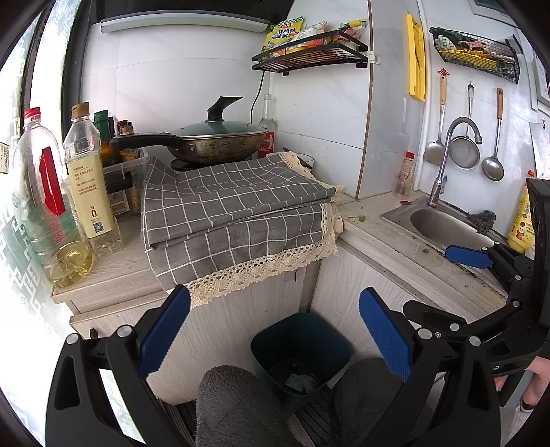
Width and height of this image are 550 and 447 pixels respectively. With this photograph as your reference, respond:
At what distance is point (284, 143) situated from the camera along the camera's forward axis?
75.1 centimetres

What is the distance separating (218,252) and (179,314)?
21.1 centimetres

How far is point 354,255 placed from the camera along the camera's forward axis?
1.437 feet

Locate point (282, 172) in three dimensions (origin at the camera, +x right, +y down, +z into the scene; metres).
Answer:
(0.023, -0.128, 0.480)

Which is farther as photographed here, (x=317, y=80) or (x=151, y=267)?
(x=317, y=80)

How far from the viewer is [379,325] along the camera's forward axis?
0.277 feet

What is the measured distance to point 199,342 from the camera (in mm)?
415

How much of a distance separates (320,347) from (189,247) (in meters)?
0.529

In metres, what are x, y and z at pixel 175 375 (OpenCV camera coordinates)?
(-0.265, 0.405, 0.427)

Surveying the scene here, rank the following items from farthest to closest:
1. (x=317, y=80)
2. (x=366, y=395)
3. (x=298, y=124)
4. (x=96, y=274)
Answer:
(x=298, y=124) > (x=317, y=80) > (x=366, y=395) > (x=96, y=274)

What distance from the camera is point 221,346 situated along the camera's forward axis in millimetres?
465

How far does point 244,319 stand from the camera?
1.516 feet

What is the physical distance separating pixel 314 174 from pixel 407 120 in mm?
388

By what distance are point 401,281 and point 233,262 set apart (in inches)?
12.68

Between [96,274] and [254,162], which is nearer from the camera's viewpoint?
[96,274]

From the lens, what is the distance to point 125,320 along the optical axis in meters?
0.282

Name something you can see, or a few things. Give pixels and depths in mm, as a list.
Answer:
- lidded pan (220, 142): 449 mm
- folded grey checked cloth (240, 206): 344 mm
- steel sink (443, 227): 543 mm
- faucet (447, 154): 473 mm
- dark teal trash bin (302, 335): 608 mm

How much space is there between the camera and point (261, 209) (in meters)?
0.332
